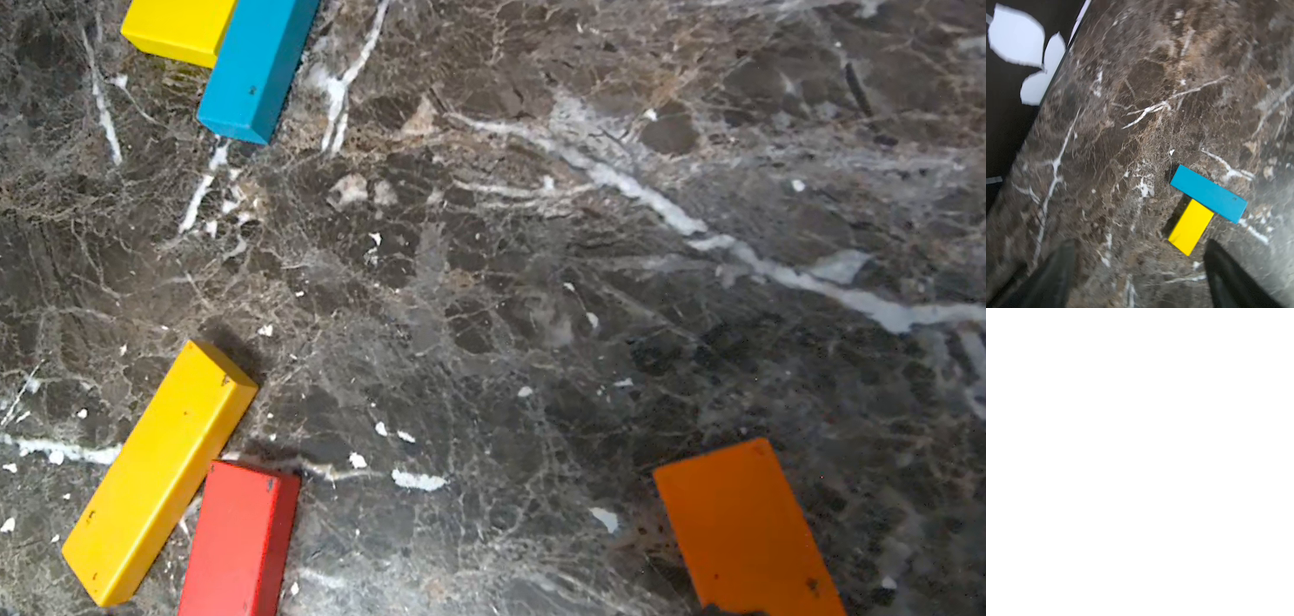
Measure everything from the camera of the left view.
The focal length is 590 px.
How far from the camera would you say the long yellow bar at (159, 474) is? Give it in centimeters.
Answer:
roughly 19.4 centimeters
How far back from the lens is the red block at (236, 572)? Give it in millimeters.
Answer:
roughly 180 millimeters
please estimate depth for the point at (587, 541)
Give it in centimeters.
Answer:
roughly 17.6 centimeters
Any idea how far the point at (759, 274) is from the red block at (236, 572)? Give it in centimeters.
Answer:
roughly 18.2 centimeters
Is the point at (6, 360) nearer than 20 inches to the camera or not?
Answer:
yep
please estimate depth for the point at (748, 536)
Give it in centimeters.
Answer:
roughly 15.5 centimeters
